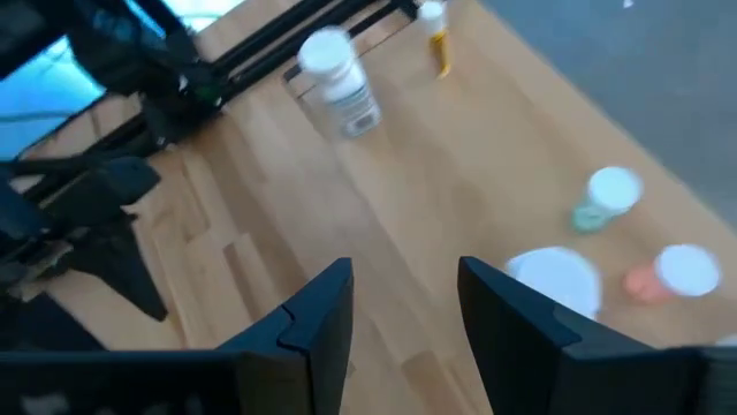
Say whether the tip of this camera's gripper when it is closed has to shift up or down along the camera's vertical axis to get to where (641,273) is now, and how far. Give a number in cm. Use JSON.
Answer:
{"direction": "down", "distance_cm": 2.3}

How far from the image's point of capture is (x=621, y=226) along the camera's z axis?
26.2 cm

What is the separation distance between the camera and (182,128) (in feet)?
1.883

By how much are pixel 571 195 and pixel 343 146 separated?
0.191m

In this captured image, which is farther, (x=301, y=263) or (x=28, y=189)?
(x=28, y=189)

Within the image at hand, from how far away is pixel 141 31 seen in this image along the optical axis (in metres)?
0.476

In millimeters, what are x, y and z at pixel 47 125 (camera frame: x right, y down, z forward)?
(-595, -151, 664)

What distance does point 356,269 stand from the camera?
1.478 feet

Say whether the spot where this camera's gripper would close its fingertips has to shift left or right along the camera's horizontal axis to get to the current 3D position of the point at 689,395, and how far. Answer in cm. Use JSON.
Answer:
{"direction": "right", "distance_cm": 2.1}

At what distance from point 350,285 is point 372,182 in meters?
0.232

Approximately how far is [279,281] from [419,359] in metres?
0.195

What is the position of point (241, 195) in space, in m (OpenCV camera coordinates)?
(-0.192, -0.019, 0.524)

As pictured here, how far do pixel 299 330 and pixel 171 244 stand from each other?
0.539 metres

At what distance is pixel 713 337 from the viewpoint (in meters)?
0.229

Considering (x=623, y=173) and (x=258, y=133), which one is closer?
(x=623, y=173)

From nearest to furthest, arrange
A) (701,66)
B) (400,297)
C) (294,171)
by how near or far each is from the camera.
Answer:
(400,297) → (294,171) → (701,66)

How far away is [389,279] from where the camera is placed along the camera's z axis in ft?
1.435

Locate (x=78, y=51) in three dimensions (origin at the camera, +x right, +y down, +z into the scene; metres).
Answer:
(-0.352, -0.186, 0.434)

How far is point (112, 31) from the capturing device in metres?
0.437

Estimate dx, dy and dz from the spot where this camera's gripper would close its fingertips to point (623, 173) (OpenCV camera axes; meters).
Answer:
(0.131, -0.039, 0.104)

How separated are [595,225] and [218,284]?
0.437 metres

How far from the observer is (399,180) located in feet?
1.029

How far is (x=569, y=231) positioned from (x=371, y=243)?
23.9cm

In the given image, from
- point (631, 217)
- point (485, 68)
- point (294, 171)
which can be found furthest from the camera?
point (294, 171)

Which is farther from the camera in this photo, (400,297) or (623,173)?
(400,297)

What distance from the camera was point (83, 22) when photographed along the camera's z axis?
1.360 feet

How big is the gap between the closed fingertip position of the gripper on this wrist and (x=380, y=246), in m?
0.345
